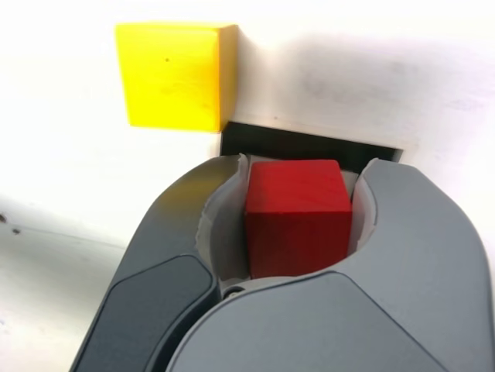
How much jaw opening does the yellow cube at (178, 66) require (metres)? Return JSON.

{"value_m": 0.050}

